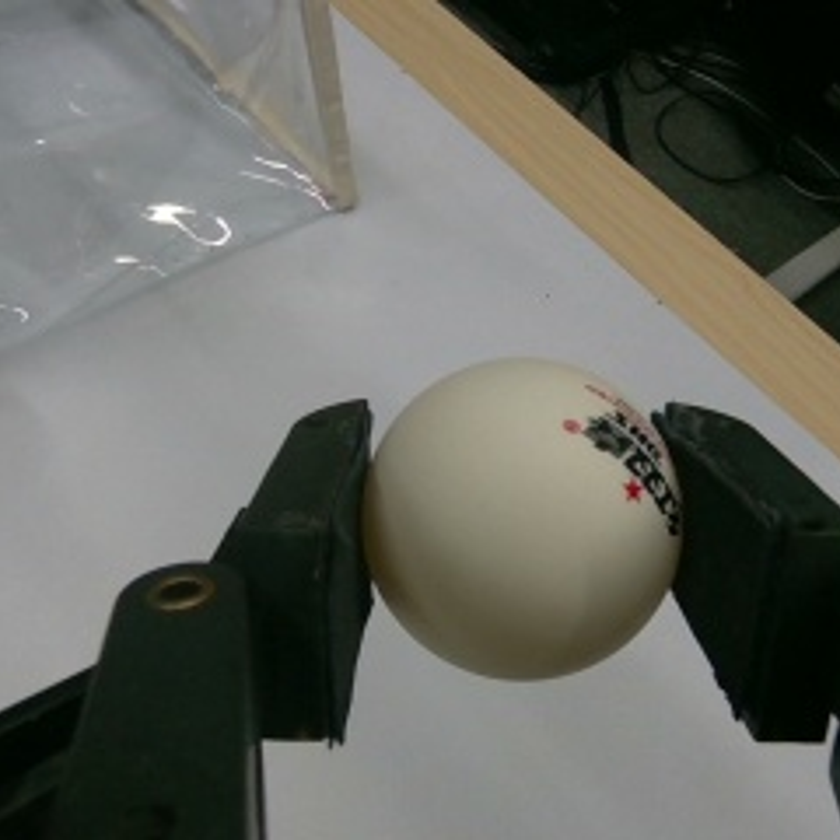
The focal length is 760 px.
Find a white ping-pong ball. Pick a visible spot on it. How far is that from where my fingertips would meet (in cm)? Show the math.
Where the fingertips would meet: pixel (514, 463), depth ≈ 11.2 cm
White ping-pong ball: pixel (519, 491), depth ≈ 8.0 cm
Forward = object depth - fingertip depth = 8.0 - 11.2 = -3.2 cm
Right of the fingertips ≈ -0.2 cm
Down from the fingertips ≈ 0.1 cm
Straight-line distance = √(forward² + right² + down²) = √((-3.2)² + (-0.2)² + 0.1²) = 3.2 cm
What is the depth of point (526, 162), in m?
0.439
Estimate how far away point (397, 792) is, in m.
0.231
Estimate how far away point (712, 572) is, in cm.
8.3
